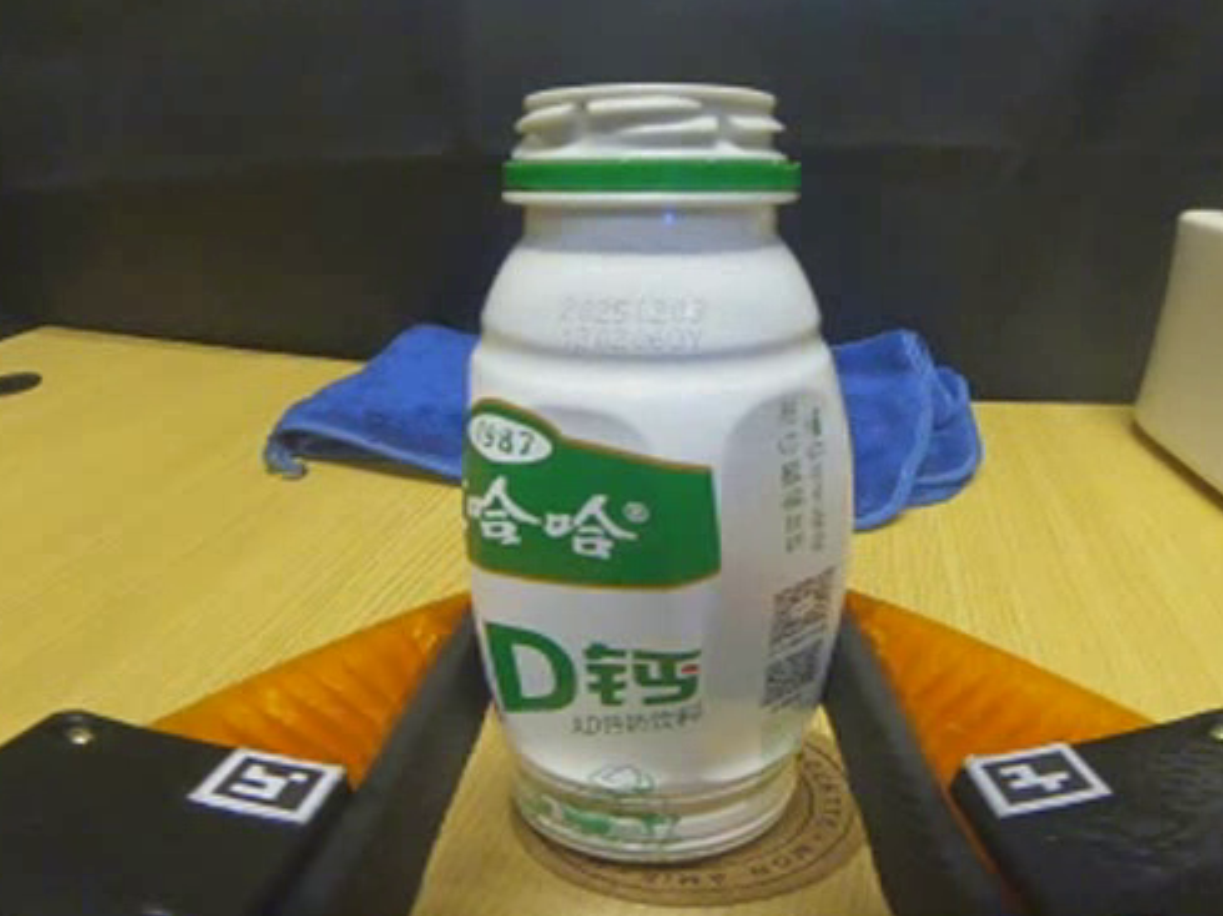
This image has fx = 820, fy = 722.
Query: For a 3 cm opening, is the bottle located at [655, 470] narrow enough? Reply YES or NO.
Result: NO.
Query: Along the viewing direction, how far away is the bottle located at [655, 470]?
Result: 101 mm.
